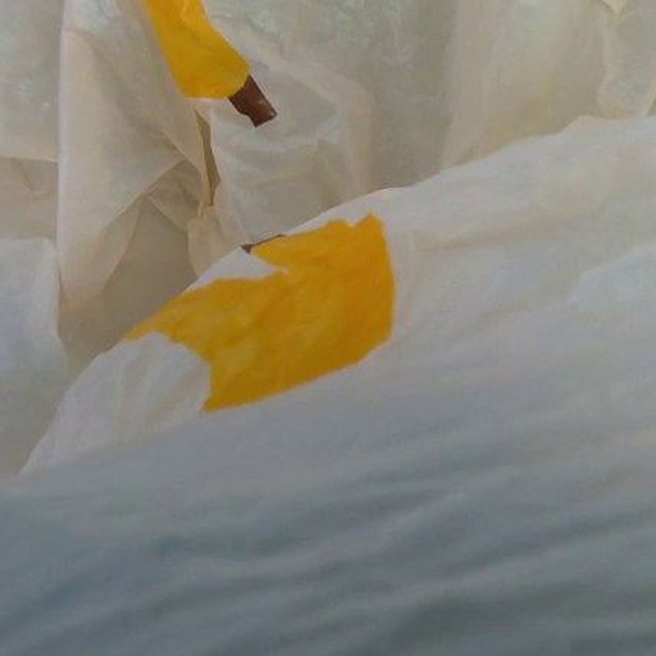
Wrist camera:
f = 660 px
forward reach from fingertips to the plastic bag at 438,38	4.0cm.
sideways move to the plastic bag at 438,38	Right by 0.7cm.
